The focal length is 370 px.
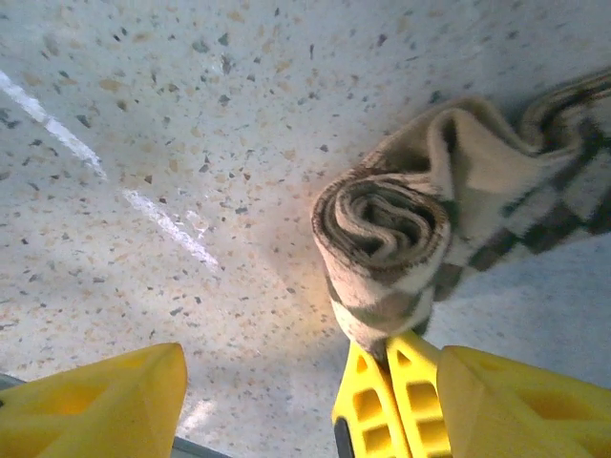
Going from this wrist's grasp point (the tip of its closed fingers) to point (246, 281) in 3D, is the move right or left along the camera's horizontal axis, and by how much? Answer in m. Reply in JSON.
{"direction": "left", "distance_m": 0.025}

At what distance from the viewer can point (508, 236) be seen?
160 millimetres

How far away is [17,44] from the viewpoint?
0.085 m

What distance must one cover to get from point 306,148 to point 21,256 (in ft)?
0.319

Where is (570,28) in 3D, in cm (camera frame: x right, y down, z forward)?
(8.5, -6.5, 11.9)

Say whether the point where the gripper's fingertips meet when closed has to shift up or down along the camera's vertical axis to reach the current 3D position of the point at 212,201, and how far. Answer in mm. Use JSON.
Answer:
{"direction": "up", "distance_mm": 43}

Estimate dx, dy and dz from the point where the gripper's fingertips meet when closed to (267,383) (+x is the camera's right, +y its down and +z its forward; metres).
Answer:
(-0.021, 0.048, 0.105)

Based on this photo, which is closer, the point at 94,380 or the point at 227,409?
the point at 94,380

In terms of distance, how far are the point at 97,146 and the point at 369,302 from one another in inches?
3.61

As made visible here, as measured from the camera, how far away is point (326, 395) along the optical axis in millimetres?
223

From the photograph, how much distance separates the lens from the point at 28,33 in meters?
0.084

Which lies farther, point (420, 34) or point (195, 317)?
point (195, 317)

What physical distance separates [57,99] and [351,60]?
79mm

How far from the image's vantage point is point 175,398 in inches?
3.43

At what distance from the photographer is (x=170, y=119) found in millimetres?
104

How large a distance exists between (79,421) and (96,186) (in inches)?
2.84

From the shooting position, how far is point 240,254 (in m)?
0.140

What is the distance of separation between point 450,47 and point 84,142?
0.110 meters

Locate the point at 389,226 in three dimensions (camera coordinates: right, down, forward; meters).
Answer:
(0.026, -0.001, 0.115)

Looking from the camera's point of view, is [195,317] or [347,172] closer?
[347,172]

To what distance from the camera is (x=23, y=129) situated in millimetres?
95

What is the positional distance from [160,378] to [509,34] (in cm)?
13.7

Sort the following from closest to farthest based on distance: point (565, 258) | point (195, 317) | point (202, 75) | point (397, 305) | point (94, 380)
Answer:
point (94, 380) < point (202, 75) < point (397, 305) < point (195, 317) < point (565, 258)

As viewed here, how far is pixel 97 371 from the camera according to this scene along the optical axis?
0.242 feet

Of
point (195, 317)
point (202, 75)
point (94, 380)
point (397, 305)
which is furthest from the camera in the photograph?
point (195, 317)

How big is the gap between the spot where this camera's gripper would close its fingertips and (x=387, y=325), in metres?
0.046

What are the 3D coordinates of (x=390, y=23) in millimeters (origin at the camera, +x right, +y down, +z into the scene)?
(24, -58, 104)
